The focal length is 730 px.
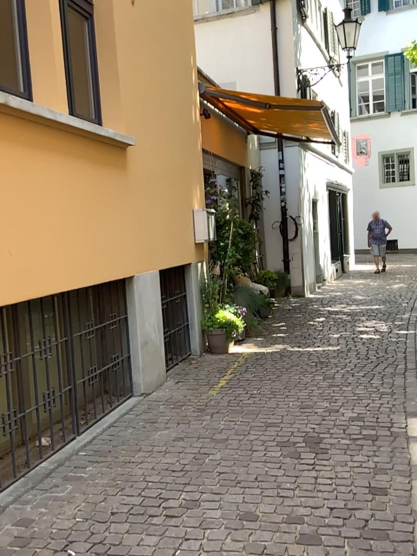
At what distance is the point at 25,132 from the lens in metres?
4.09

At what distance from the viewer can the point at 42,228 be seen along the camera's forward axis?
14.0ft

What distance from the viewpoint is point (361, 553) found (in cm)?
298

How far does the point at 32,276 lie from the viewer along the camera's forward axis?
4.08m

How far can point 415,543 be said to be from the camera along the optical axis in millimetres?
3041

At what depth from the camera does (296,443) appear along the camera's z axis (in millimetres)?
4430

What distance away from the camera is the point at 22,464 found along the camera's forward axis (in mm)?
4148

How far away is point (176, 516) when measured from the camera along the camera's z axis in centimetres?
343

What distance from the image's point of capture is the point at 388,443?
4.33 meters
